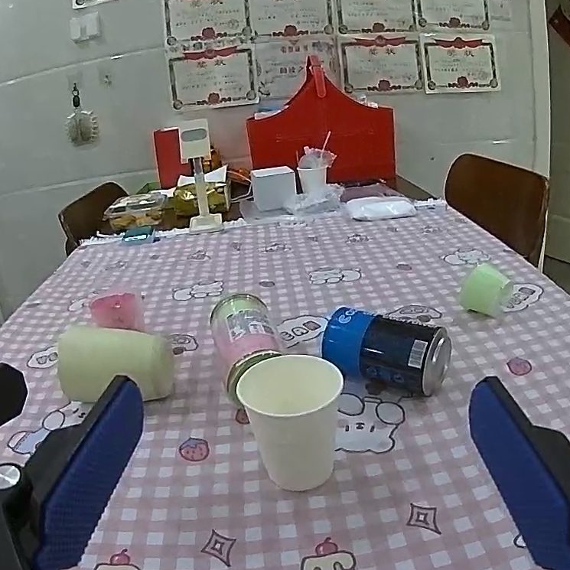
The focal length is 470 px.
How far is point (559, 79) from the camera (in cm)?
215.0
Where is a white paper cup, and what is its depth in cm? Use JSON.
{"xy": [287, 394], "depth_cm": 34.6}
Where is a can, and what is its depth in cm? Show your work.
Location: (367, 346)
Edges: (379, 380), (392, 319)
Size in the image = sqrt((392 - 379)^2 + (380 - 319)^2) = 62 px
Actual size: about 5.8 cm
Depth = focal length * actual size / size in the image = 470 * 5.8 / 62 = 44.0 cm
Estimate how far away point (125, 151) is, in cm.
144.6
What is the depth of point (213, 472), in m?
0.352
